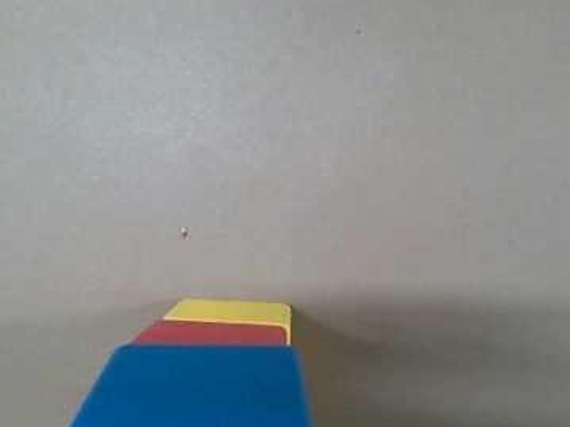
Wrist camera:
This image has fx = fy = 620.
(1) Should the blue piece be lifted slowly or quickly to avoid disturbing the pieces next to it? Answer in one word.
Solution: Slowly
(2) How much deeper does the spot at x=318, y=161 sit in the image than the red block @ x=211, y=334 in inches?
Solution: 2.1 inches
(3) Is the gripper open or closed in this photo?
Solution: No gripper fingers are clearly visible, so I can't tell.
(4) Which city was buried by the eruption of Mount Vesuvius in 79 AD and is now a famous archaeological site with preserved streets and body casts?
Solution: The city was Pompeii.
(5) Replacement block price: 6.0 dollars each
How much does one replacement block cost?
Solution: 6.0 dollars
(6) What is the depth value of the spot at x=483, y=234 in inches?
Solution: 10.7 inches
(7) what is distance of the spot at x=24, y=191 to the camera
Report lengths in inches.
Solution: 10.7 inches
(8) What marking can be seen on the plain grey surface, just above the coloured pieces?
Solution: A small reddish-brown speck
